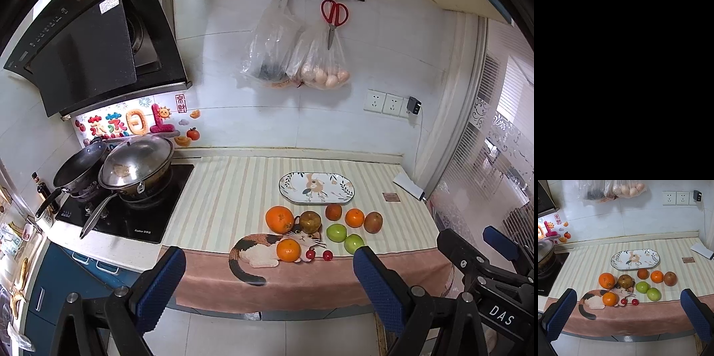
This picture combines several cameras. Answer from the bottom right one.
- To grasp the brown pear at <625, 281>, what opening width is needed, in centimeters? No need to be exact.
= 7
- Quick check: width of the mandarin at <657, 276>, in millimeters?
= 63
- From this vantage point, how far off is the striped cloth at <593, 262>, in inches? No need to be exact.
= 30
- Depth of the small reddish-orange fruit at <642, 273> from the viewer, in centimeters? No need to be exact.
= 60
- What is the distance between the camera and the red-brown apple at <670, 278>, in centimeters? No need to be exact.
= 53
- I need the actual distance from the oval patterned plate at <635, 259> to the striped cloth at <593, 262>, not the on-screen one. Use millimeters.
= 263
